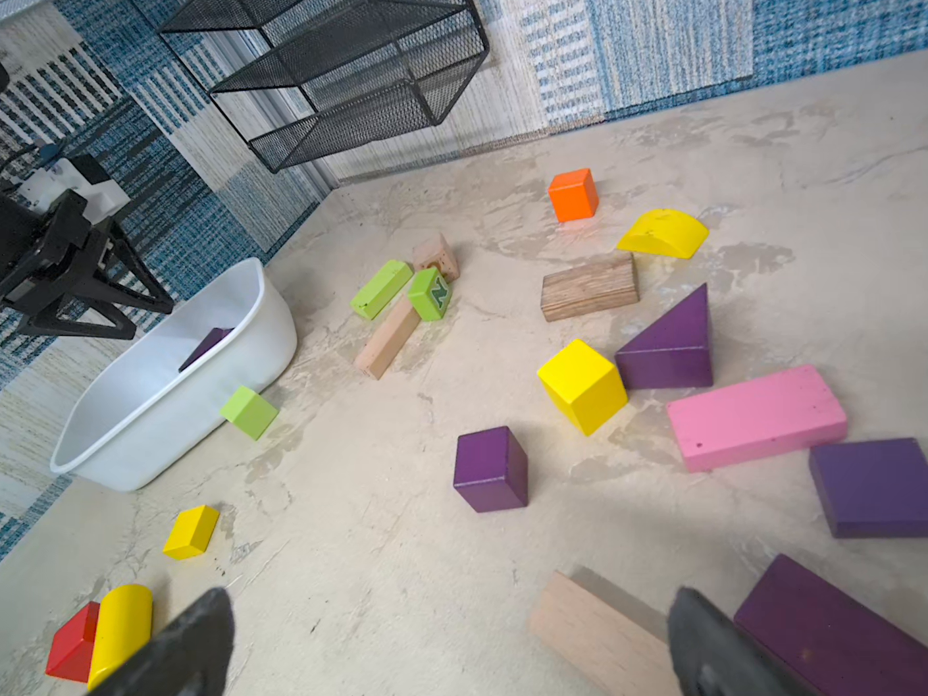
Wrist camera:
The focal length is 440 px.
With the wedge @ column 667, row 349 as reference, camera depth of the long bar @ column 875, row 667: closer.
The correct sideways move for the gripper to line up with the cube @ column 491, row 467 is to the right.
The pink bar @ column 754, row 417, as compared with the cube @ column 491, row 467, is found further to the right in the image.
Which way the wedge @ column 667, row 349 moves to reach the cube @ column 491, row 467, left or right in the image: left.
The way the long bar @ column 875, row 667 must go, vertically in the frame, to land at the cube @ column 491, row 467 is up.
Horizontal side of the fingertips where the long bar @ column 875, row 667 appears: right
